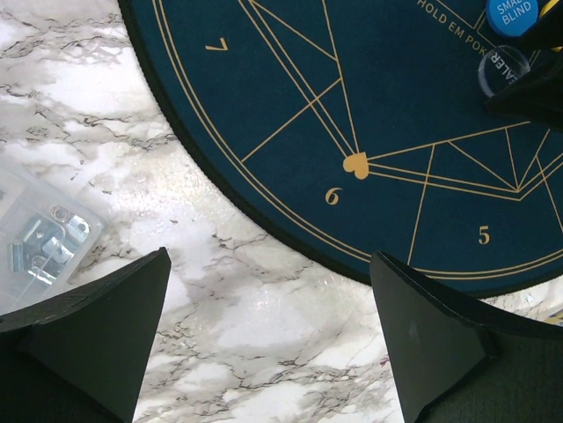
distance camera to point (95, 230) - 24.7 cm
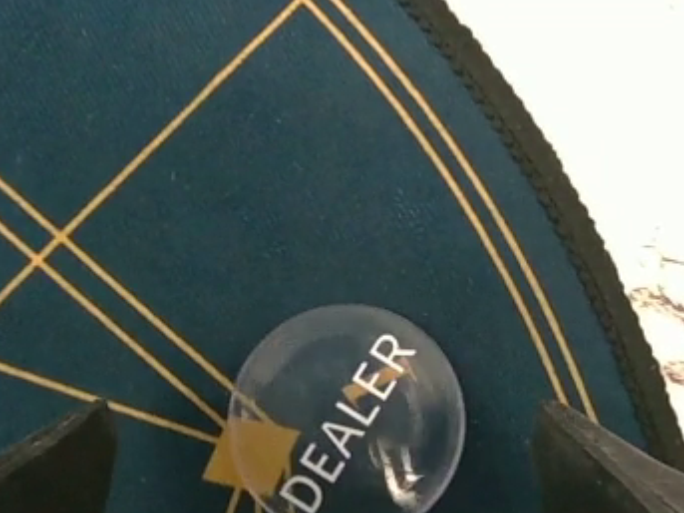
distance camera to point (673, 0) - 18.0 cm
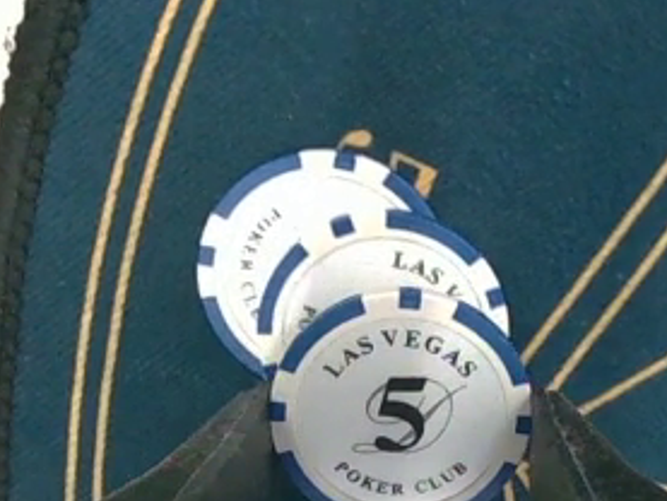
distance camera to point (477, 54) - 14.5 cm
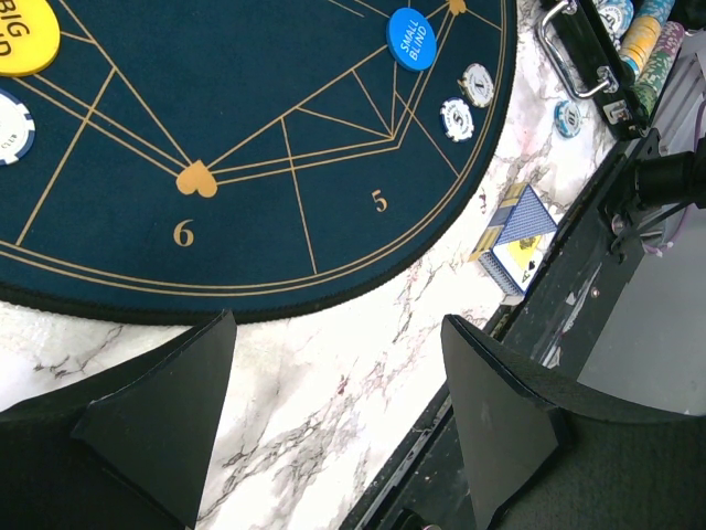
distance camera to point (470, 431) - 11.7 cm
